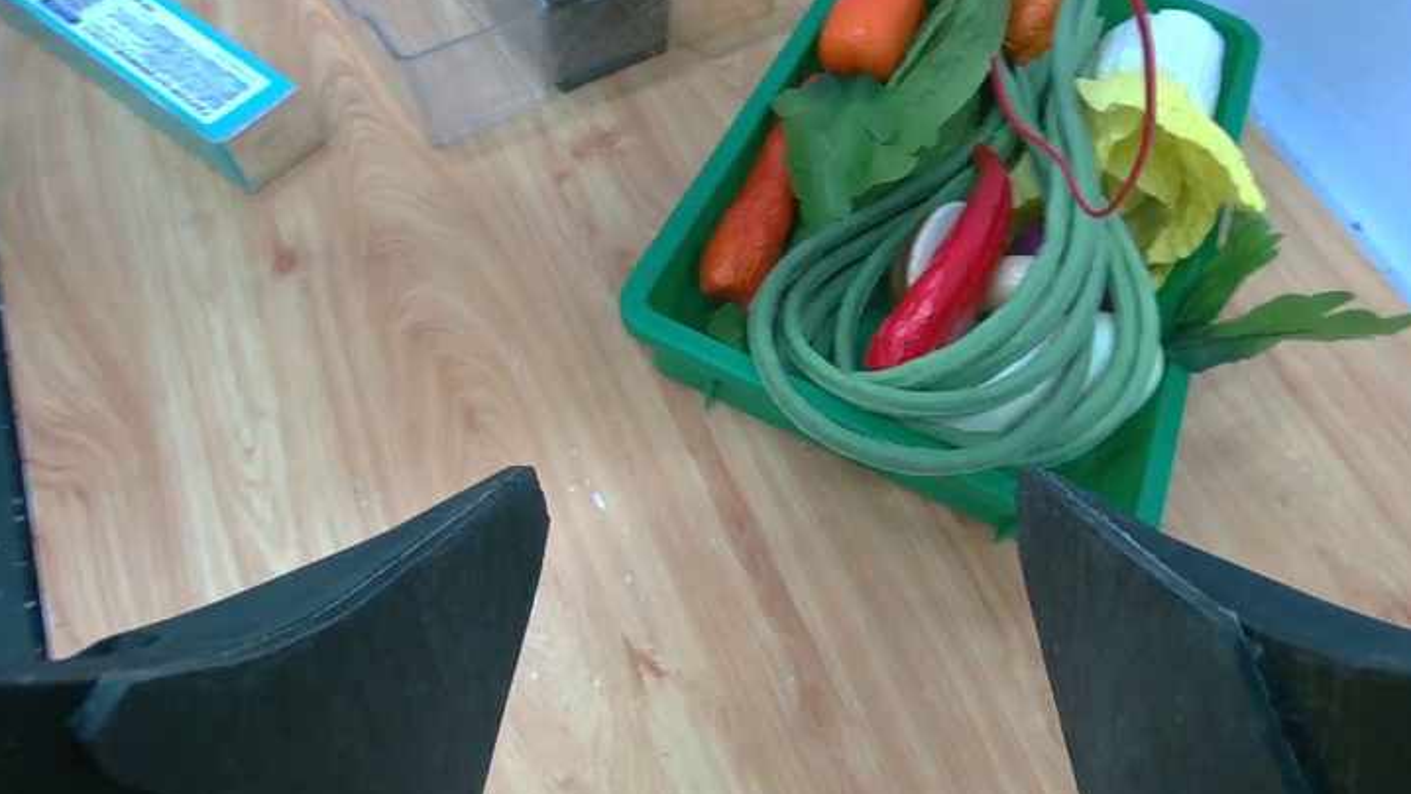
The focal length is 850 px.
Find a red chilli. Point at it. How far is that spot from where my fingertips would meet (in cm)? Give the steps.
Where the fingertips would meet: at (751, 494), depth ≈ 14.9 cm
Red chilli: at (942, 303), depth ≈ 36.9 cm
Ahead = object depth − fingertip depth = 36.9 − 14.9 = 22.0 cm
Right of the fingertips ≈ 7.4 cm
Down from the fingertips ≈ -5.7 cm
Total distance = √(ahead² + right² + down²) = √(22.0² + 7.4² + (-5.7)²) = 23.9 cm
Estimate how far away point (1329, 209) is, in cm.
56.3
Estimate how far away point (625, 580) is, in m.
0.37
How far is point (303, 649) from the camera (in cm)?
7.8
